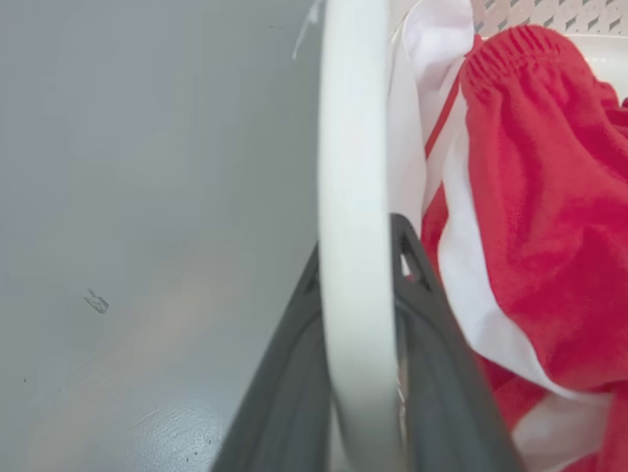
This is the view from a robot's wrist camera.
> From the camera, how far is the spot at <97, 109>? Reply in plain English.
In camera coordinates, the spot at <97, 109> has a depth of 0.248 m.
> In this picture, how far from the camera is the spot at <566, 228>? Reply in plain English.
The spot at <566, 228> lies at roughly 0.136 m from the camera.
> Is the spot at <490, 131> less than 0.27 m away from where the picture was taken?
Yep
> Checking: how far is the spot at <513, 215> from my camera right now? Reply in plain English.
The distance from the camera to the spot at <513, 215> is 0.140 m.
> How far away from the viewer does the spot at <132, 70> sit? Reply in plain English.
The camera is separated from the spot at <132, 70> by 0.249 m.
